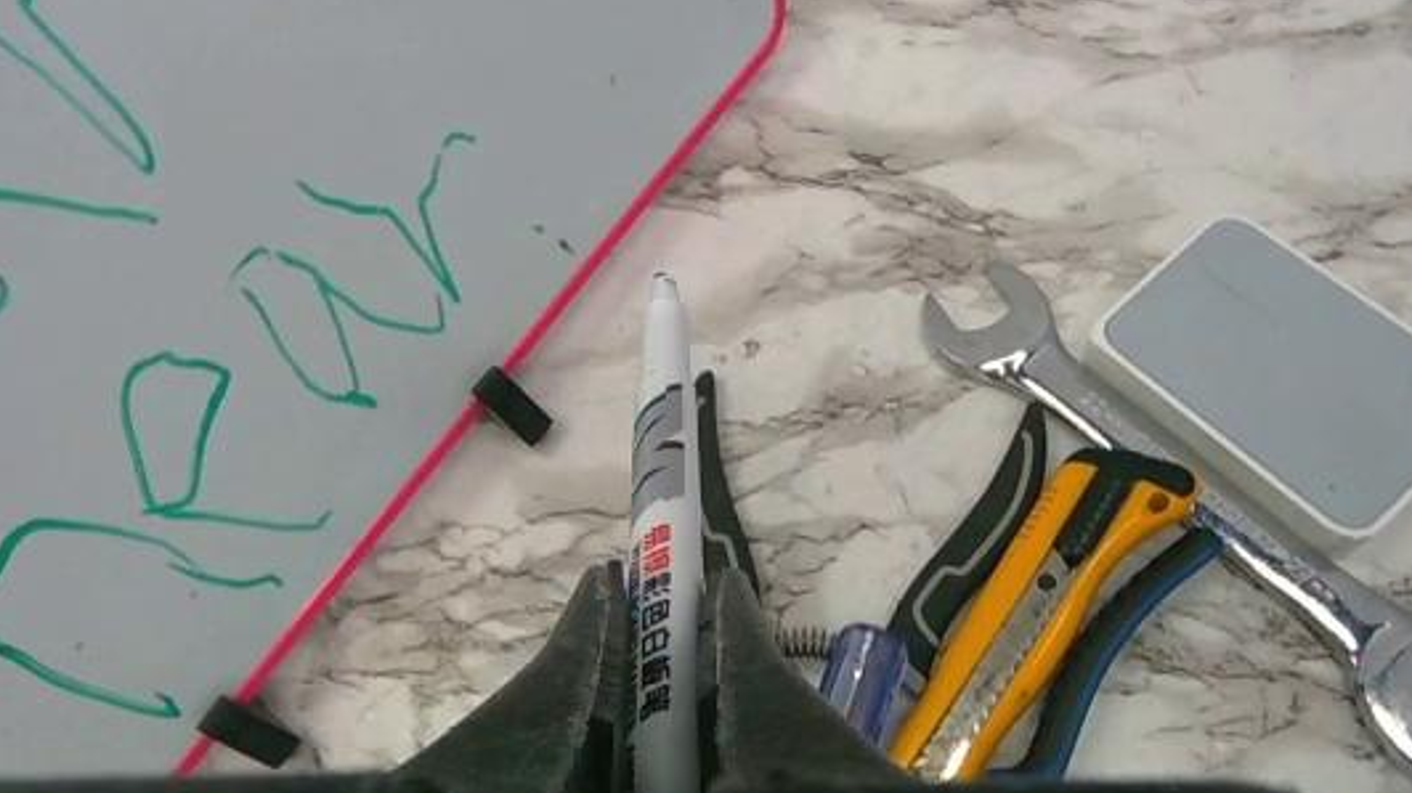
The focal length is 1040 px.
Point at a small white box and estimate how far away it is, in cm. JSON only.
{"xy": [1309, 396], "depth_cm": 31.6}
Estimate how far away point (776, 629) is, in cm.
34.3
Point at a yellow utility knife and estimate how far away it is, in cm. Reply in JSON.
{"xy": [1108, 502], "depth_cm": 31.5}
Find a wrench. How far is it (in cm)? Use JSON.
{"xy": [1402, 656], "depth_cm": 29.7}
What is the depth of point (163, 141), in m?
0.285
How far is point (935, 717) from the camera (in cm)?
30.8
